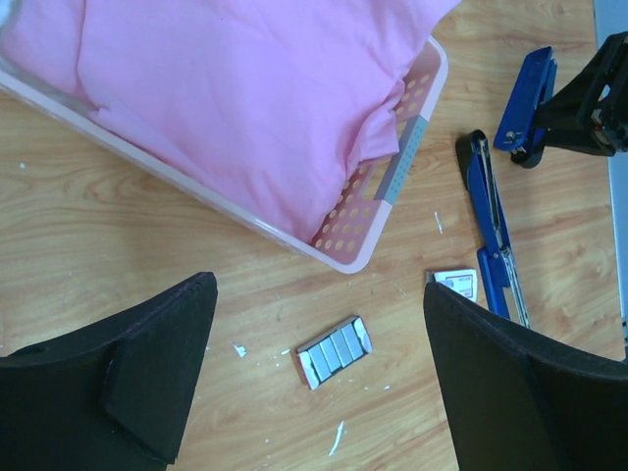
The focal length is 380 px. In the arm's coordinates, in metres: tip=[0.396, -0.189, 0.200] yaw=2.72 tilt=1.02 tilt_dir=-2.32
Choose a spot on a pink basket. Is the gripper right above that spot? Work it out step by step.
Pink basket: at (343, 244)
Spot straight below the gripper: (214, 272)
Error right in the image ≈ 0.087 m
Error up in the image ≈ 0.025 m
Image right, in the arm's axes = (cos(yaw), sin(yaw)) = (cos(2.72), sin(2.72)) = (-0.912, 0.409)
Image up, in the arm's axes = (-sin(yaw), cos(yaw)) = (-0.409, -0.912)
Move = error right × image right + error up × image up = 0.087 × (-0.912, 0.409) + 0.025 × (-0.409, -0.912) = (-0.090, 0.013) m
New position = tip + move = (0.396, -0.189) + (-0.090, 0.013) = (0.306, -0.176) m
Distance to move = √((-0.090)² + 0.013²) = 0.091 m
Lined up (within 0.02 m)? 0.091 ≥ 0.02, so no
